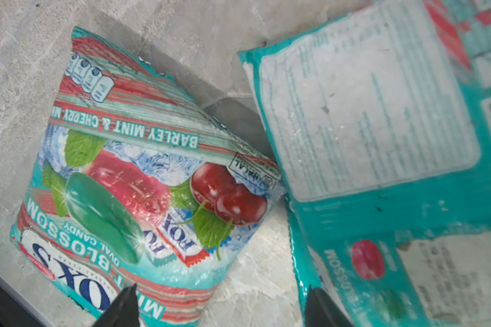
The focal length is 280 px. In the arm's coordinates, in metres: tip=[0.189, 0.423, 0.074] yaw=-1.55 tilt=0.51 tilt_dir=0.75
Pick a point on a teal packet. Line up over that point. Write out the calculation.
Teal packet: pixel (455, 110)
Where the gripper would land: (258, 234)
Gap right in the picture: about 0.066 m
Gap up in the picture: about 0.061 m
Picture right, in the arm's axes = (cos(yaw), sin(yaw)) = (cos(-1.55), sin(-1.55)) = (0.021, -1.000)
Picture up, in the arm's axes = (-sin(yaw), cos(yaw)) = (1.000, 0.021)
Move = gap right * picture right + gap up * picture up = 0.066 * (0.021, -1.000) + 0.061 * (1.000, 0.021) = (0.062, -0.065) m
Goal = tip + move = (0.189, 0.423) + (0.062, -0.065) = (0.251, 0.358) m
Length of the move = sqrt(0.062^2 + (-0.065)^2) = 0.090 m
Already lined up (within 0.02 m)? 0.090 >= 0.02, so no
